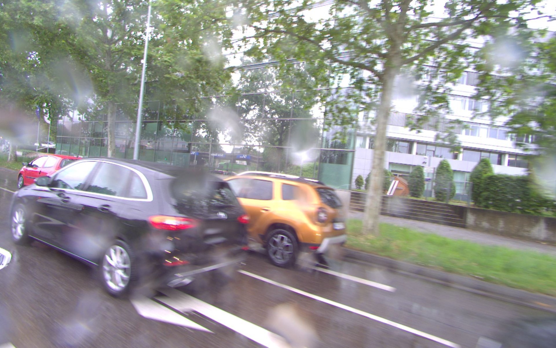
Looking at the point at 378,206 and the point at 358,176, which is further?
the point at 358,176

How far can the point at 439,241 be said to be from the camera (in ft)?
30.0

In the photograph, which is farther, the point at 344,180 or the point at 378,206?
the point at 344,180

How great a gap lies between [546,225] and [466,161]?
27342 millimetres

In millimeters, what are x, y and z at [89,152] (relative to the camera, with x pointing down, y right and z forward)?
(-3482, -23602, 35511)

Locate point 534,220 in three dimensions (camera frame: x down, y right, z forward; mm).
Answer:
(1757, 11961, 13406)

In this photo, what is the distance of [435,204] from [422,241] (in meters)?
8.85

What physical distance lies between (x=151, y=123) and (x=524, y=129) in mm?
35658

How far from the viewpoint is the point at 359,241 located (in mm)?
7885

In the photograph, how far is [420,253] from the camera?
687 centimetres

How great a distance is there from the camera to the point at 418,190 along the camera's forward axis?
2183 centimetres

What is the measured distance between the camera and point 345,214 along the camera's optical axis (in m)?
5.64

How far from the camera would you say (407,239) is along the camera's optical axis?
363 inches

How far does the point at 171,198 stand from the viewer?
313 centimetres

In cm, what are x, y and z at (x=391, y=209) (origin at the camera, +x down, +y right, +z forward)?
(158, 672, 1712)

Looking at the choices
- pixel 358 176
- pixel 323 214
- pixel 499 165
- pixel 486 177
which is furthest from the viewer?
pixel 499 165

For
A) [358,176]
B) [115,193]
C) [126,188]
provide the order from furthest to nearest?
[358,176], [115,193], [126,188]

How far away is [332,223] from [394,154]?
113 ft

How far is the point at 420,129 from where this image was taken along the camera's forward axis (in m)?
10.8

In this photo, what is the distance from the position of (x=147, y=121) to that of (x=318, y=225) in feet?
119

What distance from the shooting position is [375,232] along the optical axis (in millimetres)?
8655

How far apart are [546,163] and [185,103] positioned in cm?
1574

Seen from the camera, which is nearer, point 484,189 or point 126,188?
point 126,188
